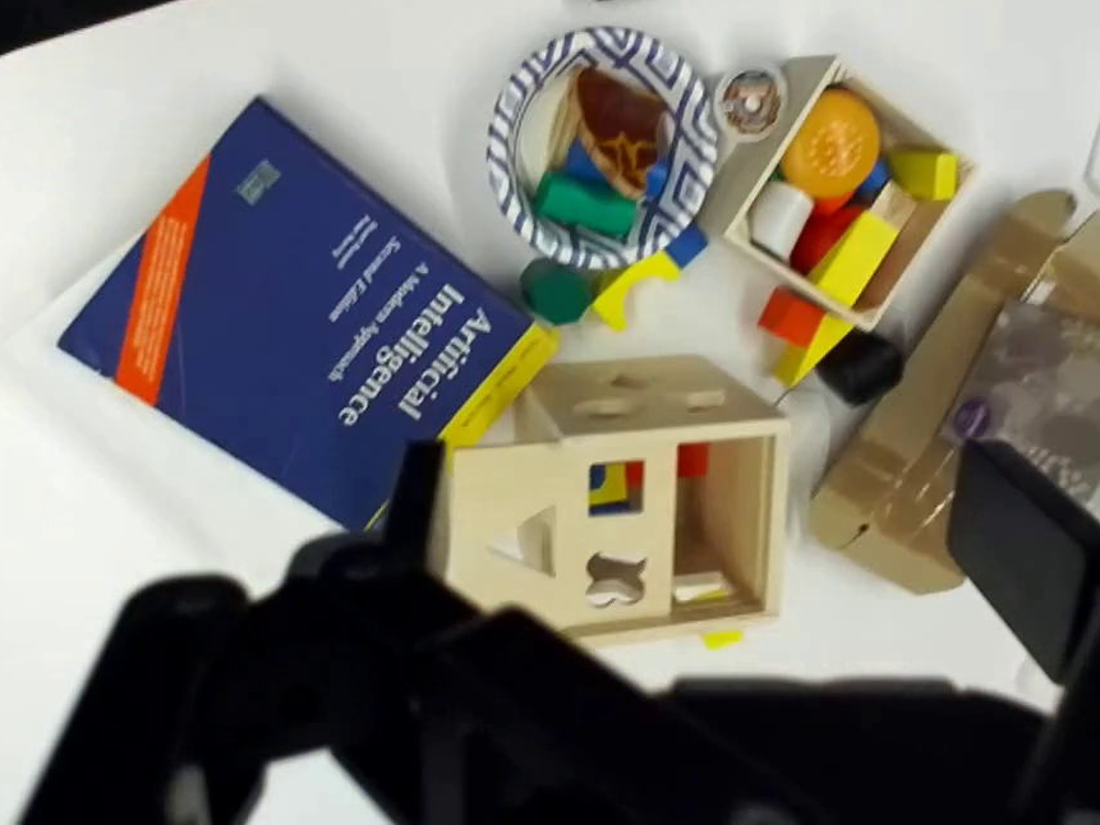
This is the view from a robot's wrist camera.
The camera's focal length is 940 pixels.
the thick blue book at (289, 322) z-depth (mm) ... 570
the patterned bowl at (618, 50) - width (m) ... 0.149
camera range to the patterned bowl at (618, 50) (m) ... 0.581
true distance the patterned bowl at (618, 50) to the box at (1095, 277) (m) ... 0.374
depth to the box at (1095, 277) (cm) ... 65.6
